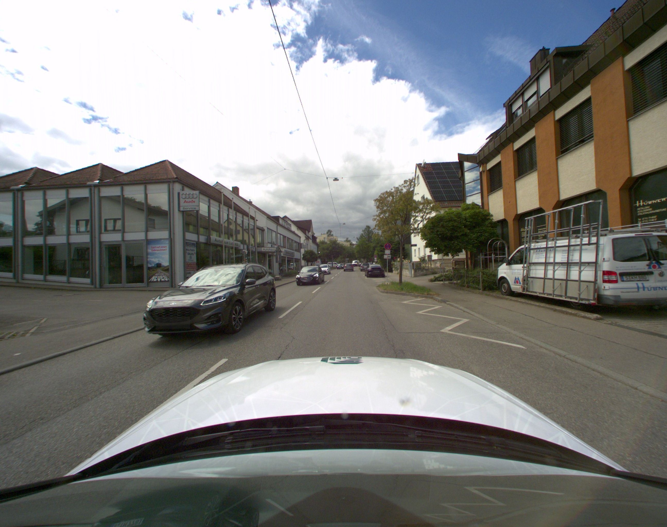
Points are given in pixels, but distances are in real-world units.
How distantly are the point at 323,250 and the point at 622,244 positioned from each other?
242 feet

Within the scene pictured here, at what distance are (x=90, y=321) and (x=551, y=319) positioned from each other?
11950 mm

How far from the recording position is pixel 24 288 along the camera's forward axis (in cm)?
1377

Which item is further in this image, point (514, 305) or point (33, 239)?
point (33, 239)

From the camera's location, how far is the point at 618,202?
7.60 meters

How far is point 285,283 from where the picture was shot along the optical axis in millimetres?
20168

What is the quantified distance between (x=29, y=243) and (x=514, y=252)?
26448mm

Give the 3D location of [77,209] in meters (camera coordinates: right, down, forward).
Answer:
(-27.00, -5.39, 25.86)

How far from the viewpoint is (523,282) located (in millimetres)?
7984

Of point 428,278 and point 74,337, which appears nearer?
point 74,337

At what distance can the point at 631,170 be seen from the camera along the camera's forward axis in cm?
725

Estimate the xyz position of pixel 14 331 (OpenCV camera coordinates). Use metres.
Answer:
(-7.56, 1.60, 5.83)

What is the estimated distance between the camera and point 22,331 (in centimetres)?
589

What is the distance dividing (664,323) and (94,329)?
493 inches

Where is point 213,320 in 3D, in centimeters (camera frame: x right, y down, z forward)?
(-265, 123, 531)

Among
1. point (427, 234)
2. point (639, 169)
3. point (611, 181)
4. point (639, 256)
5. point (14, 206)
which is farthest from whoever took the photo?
point (14, 206)

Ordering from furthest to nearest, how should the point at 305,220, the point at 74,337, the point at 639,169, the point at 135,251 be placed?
1. the point at 305,220
2. the point at 135,251
3. the point at 639,169
4. the point at 74,337

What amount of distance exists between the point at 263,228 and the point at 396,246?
61.6 feet

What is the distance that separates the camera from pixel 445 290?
11531 millimetres

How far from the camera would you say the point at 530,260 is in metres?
8.03

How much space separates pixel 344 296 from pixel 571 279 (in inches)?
297

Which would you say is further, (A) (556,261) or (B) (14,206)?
(B) (14,206)

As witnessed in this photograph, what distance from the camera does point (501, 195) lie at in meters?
13.5
